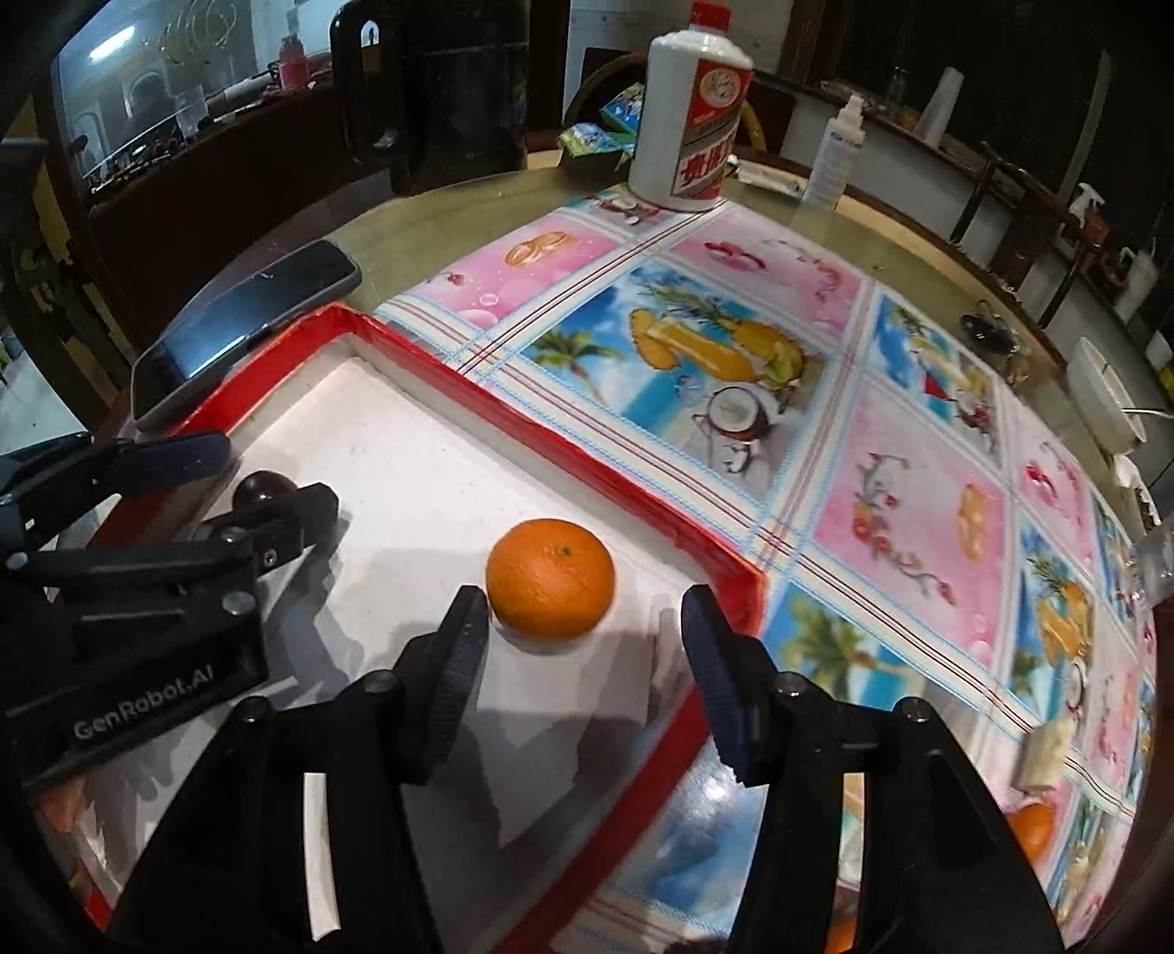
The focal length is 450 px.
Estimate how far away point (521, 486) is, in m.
0.159
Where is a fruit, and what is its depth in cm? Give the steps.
Location: (548, 574)
Opposite edges: (486, 579), (614, 579)
Apparent span = 614 - 486 = 128 px
Physical span ≈ 3.5 cm
Distance = focal length · physical span / apparent span = 450 · 3.5 / 128 = 12.3 cm
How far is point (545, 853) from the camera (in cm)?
10.0
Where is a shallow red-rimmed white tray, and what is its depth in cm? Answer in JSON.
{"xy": [577, 743], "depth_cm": 11.9}
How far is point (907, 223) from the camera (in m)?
0.503
